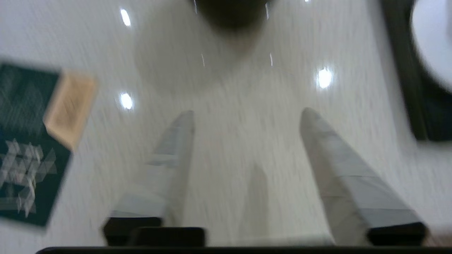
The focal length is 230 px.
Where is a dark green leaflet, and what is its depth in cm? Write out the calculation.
Pixel: (28, 141)
Edge pixels: (35, 69), (35, 224)
Size in the image = 224 - 69 = 155 px
Actual size ≈ 13.5 cm
Depth = focal length · actual size / size in the image = 230 · 13.5 / 155 = 20.0 cm
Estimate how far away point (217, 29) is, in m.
0.206
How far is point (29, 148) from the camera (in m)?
0.192
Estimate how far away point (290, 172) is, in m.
0.176
